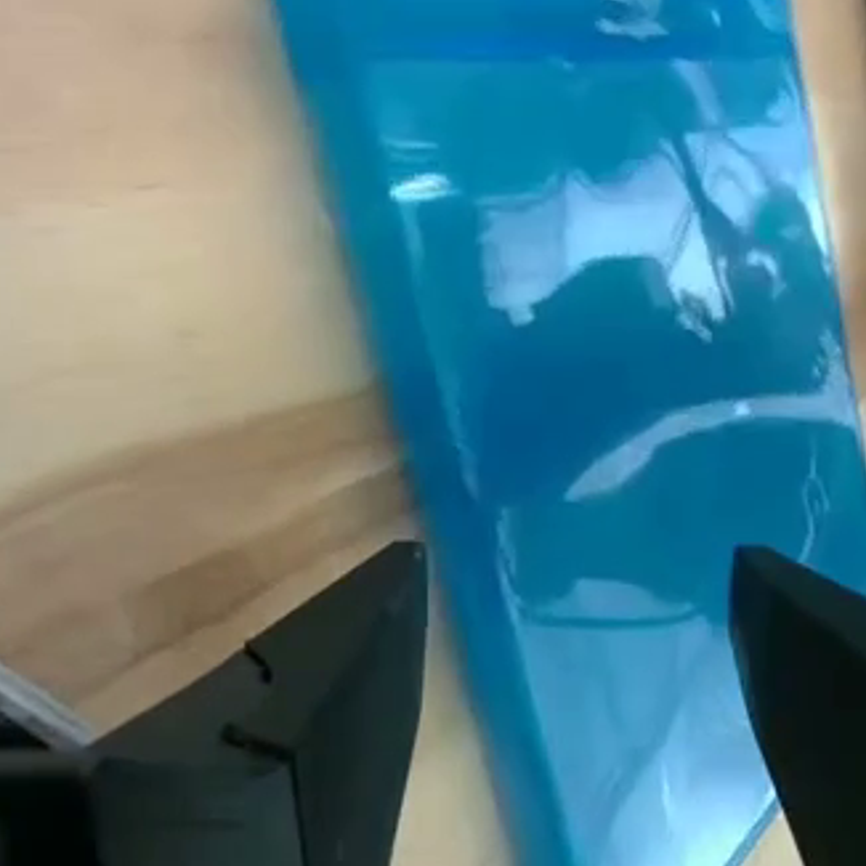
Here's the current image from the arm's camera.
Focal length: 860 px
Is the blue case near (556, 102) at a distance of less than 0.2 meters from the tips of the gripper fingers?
yes
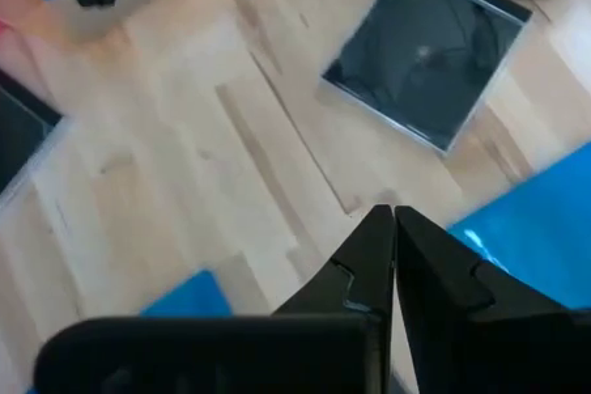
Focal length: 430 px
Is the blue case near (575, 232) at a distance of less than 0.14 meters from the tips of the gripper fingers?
no
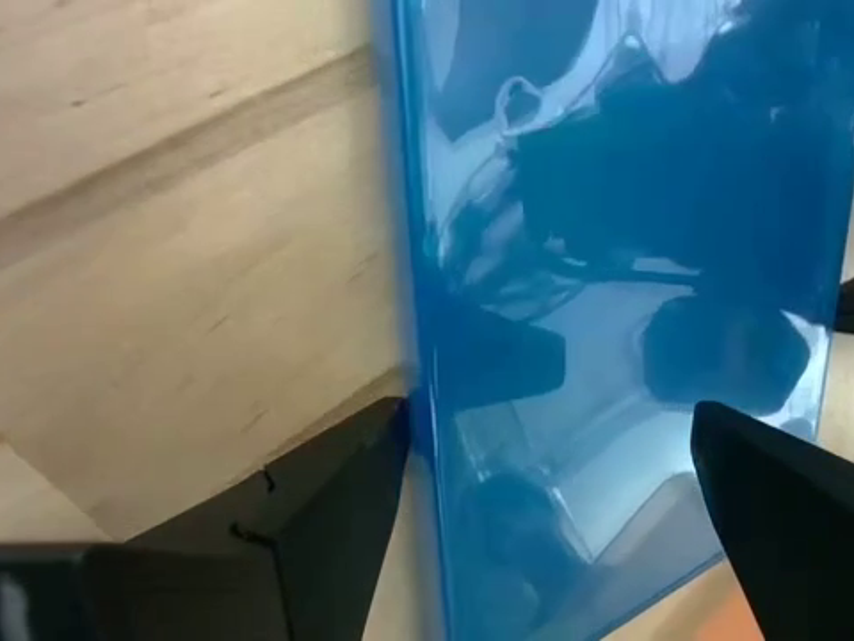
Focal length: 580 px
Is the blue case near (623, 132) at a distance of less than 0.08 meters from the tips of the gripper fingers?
yes
